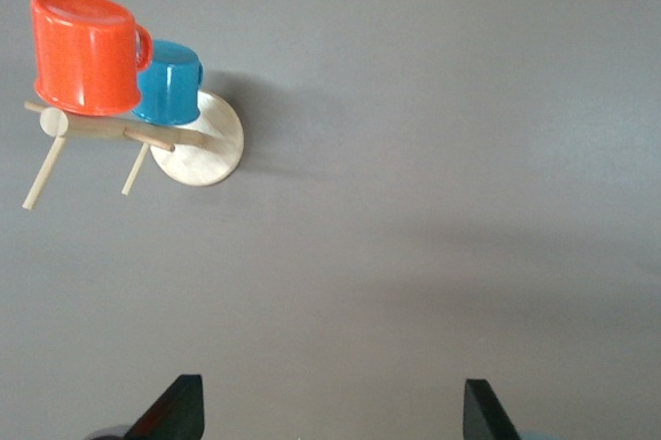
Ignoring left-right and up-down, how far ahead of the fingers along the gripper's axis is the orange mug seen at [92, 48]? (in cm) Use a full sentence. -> In the gripper's forward direction, the gap from the tips to the orange mug seen at [92, 48] measures 17.5 cm.
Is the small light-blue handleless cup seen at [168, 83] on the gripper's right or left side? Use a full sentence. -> In this image, the small light-blue handleless cup seen at [168, 83] sits on the gripper's left.
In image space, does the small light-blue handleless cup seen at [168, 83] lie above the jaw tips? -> Yes.
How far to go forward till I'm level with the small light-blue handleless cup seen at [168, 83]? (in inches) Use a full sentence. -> The axial distance from the jaws to the small light-blue handleless cup seen at [168, 83] is 12.4 in.
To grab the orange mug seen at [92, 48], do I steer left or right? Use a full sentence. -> For alignment with the orange mug seen at [92, 48], the direction of travel is left.
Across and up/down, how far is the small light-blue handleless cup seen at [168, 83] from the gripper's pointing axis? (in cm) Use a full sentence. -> To center the small light-blue handleless cup seen at [168, 83] on the tool axis, the gripper moves 19.2 cm left and 19.6 cm up.
